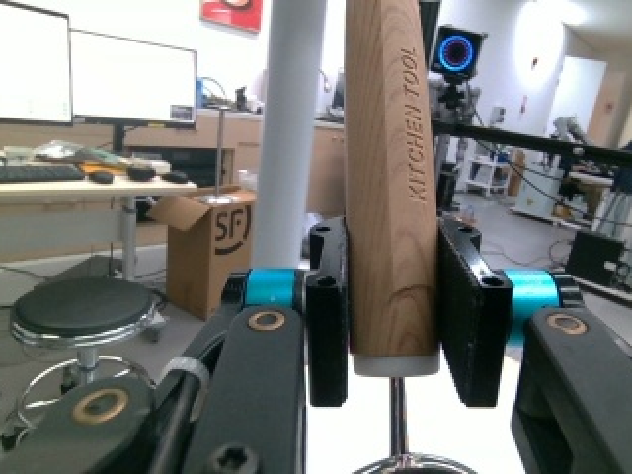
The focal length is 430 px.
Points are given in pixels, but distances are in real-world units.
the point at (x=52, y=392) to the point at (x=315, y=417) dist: 46.4 inches.
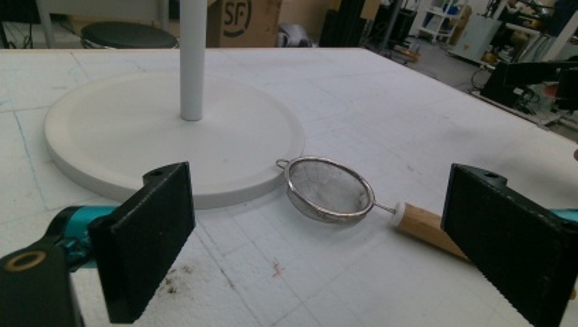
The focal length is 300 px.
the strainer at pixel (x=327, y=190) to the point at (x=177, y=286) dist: 5.3 inches.
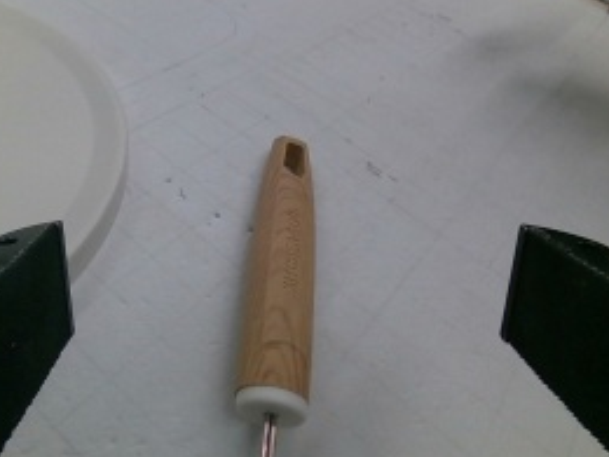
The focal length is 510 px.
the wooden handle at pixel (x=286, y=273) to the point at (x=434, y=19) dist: 11.4 inches.
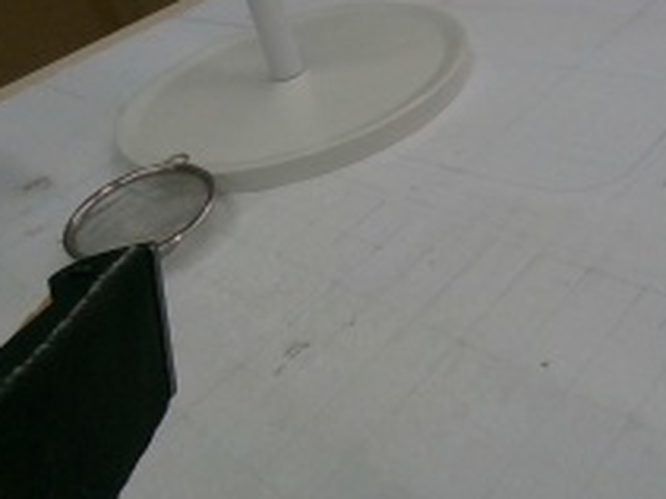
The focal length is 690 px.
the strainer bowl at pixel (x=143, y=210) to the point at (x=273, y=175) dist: 2.6 inches.
